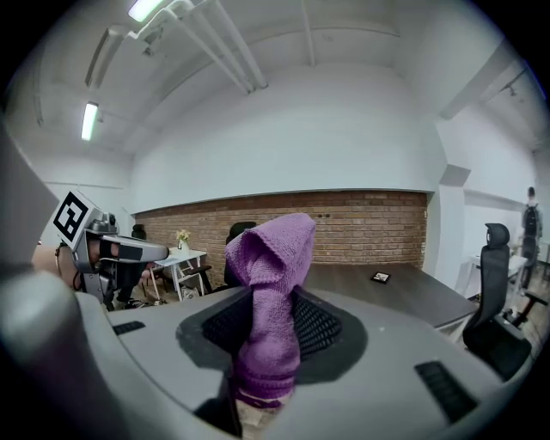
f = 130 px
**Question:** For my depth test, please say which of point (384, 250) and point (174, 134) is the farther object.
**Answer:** point (174, 134)

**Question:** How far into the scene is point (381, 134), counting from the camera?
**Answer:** 823 mm

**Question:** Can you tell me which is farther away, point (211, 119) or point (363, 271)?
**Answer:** point (211, 119)

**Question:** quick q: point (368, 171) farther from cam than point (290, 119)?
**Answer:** no

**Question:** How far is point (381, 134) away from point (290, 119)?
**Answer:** 862 mm

